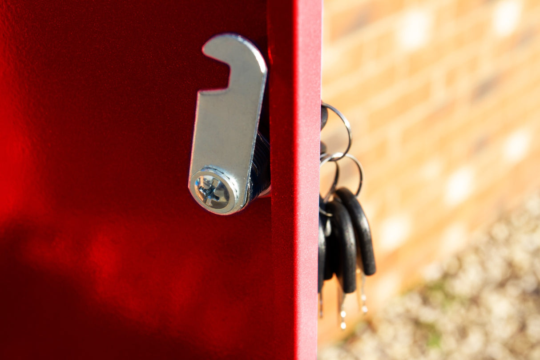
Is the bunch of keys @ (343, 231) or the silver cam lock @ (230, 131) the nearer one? The silver cam lock is closer.
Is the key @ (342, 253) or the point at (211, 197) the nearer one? The point at (211, 197) is closer.
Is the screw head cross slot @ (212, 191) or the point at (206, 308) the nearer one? The screw head cross slot @ (212, 191) is closer.
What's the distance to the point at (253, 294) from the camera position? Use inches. Looks like 10.0 inches.
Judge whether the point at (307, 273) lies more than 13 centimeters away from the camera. yes
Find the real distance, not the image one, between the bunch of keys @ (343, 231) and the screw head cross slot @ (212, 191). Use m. ~0.057 meters
